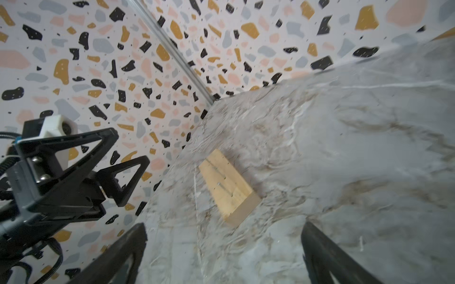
What would you say the width of the pale wooden block is?
A. 3 centimeters B. 6 centimeters C. 8 centimeters D. 4 centimeters
C

Looking at this photo, what's the depth of the pale wooden block?
A. 23 centimeters B. 35 centimeters
B

